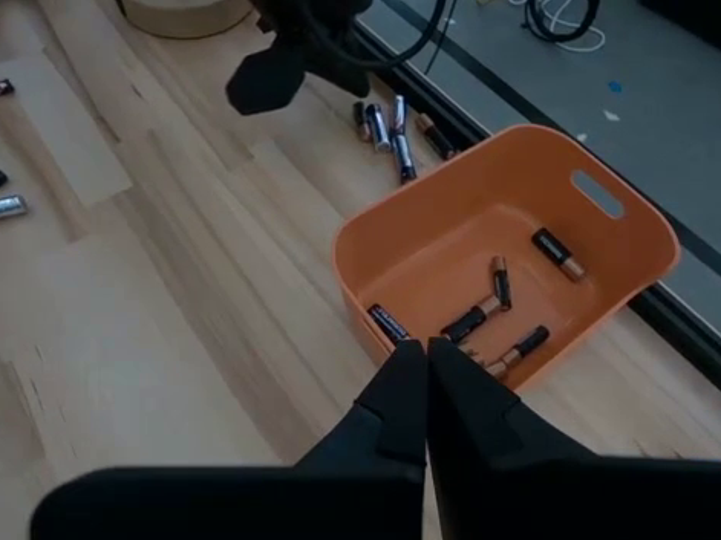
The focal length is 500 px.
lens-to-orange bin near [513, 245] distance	39.9 cm
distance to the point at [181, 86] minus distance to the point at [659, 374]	11.3 cm
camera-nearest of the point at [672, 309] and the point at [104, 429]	the point at [104, 429]
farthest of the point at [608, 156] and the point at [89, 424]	the point at [608, 156]
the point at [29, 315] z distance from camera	34.5 cm
